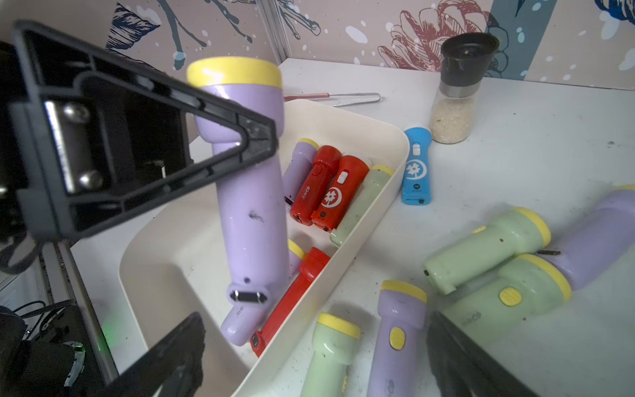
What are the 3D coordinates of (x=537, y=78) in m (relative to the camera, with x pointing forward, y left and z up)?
(0.414, -0.414, 0.204)

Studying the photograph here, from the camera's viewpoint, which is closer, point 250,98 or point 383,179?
point 250,98

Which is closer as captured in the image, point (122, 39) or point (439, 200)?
point (439, 200)

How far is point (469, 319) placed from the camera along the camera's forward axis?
0.652ft

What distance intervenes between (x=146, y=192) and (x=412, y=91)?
1.641ft

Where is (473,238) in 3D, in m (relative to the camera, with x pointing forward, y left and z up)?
(0.241, -0.170, -0.043)

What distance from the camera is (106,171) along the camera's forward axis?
82 millimetres

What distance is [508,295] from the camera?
199mm

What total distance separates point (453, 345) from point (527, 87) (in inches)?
19.75

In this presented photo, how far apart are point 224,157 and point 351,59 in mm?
638

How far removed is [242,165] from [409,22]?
0.565m

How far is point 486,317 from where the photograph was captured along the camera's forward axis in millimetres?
196

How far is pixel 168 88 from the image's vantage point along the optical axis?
83 mm

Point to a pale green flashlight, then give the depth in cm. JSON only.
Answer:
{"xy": [332, 353], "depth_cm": 20.8}

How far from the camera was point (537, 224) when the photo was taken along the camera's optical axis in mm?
222

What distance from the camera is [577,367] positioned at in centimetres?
19.3

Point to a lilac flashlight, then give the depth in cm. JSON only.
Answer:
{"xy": [255, 205], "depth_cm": 10.2}

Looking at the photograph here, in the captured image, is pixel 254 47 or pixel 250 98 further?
pixel 254 47

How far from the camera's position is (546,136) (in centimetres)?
32.6
